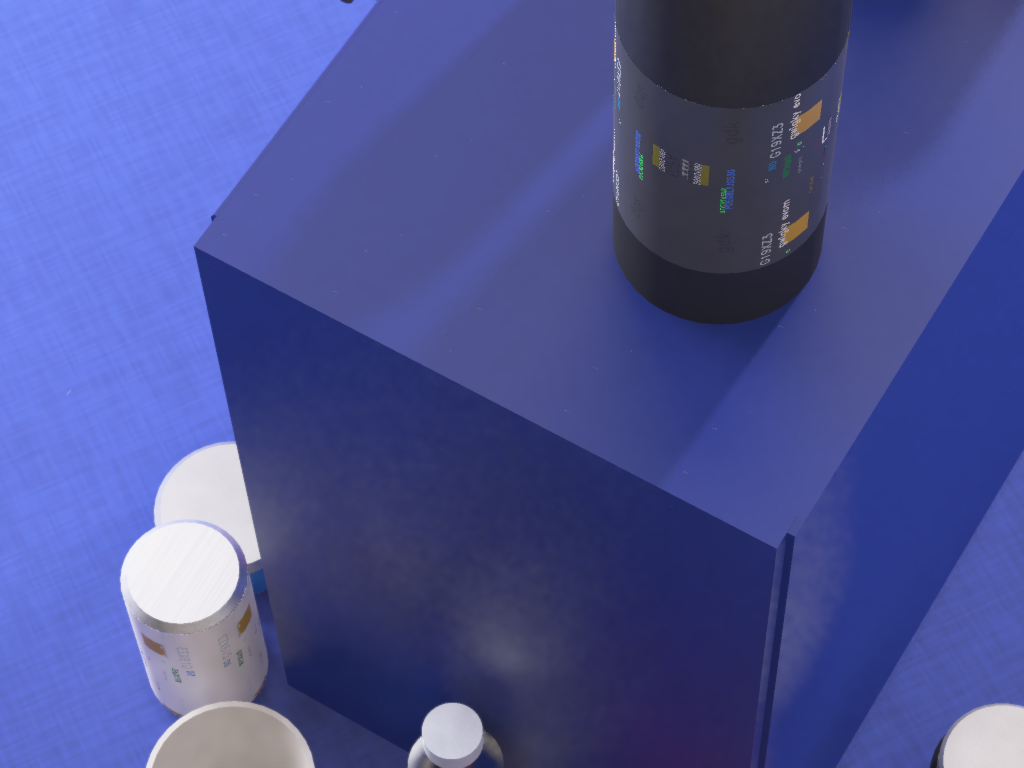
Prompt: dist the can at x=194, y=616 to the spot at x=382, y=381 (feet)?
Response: approximately 1.1 ft

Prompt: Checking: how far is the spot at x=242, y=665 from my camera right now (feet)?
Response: approximately 5.3 ft

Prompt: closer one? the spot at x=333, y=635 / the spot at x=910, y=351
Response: the spot at x=910, y=351

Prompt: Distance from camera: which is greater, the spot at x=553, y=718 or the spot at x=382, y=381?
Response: the spot at x=553, y=718

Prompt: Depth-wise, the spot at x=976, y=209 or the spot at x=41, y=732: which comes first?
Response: the spot at x=976, y=209

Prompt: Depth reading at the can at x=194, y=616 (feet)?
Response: approximately 5.1 ft

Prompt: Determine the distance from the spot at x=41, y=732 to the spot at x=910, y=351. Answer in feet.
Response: approximately 2.0 ft

